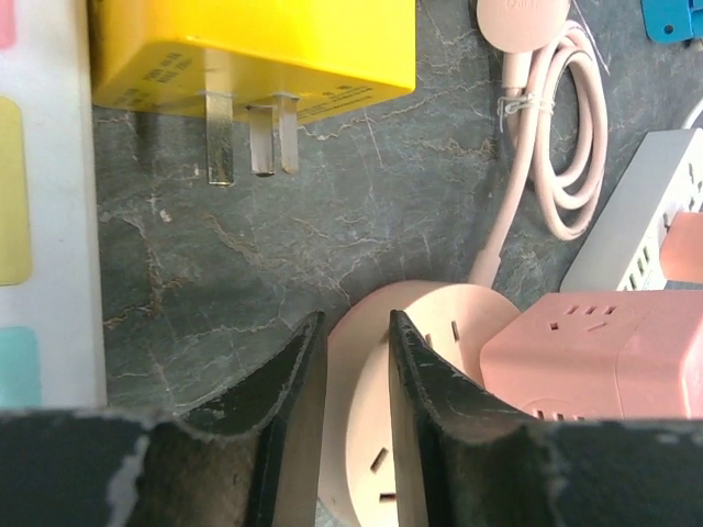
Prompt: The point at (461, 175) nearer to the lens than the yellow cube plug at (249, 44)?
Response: No.

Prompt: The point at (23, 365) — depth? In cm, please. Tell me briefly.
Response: The point at (23, 365) is at a depth of 9.0 cm.

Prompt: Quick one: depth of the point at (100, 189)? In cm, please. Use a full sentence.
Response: Relative to the camera, the point at (100, 189) sits at a depth of 12.2 cm.

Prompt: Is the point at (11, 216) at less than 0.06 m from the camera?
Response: No.

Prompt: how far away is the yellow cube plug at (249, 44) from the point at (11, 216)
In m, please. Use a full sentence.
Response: Measured in 3D, the distance from the point at (11, 216) to the yellow cube plug at (249, 44) is 0.053 m.

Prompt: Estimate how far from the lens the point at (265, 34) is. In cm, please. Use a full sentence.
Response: The distance from the camera to the point at (265, 34) is 8.4 cm.

